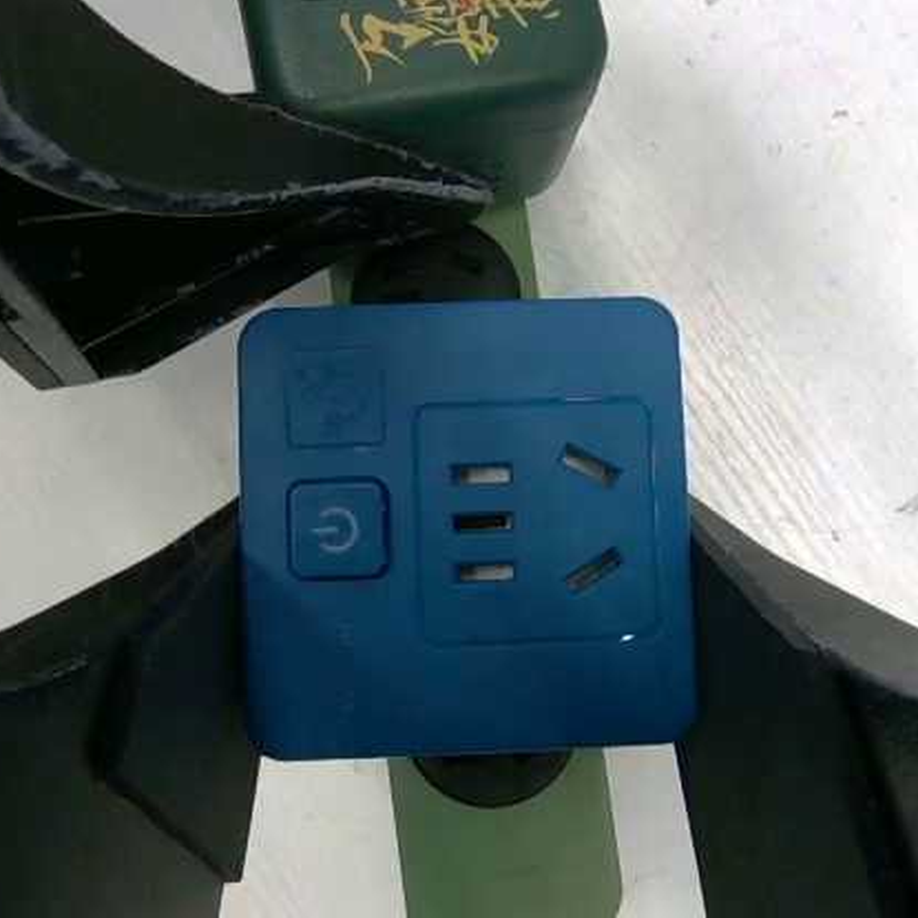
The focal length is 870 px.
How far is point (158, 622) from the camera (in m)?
0.087
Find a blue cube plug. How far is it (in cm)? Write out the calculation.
Pixel: (463, 496)
Opposite edges: (458, 303), (473, 754)
Size in pixels = √((473 − 458)² + (754 − 303)²) = 451 px
Actual size ≈ 5.8 cm
Distance from the camera = focal length × actual size ÷ size in pixels = 870 × 5.8 ÷ 451 = 11.2 cm
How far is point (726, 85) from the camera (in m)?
0.222
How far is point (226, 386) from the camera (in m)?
0.233
